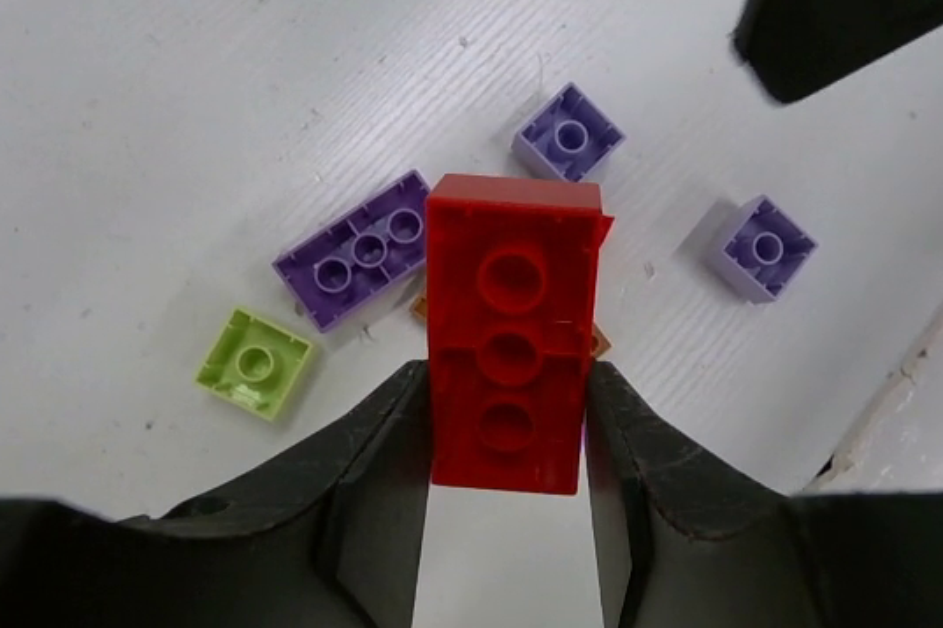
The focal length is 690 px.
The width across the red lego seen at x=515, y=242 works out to 3.1 cm.
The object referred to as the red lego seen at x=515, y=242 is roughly 6.5 cm long.
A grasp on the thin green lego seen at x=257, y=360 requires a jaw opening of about 3.1 cm.
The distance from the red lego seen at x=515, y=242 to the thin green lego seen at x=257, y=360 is 16.1 cm.
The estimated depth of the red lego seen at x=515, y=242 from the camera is 12.4 cm.
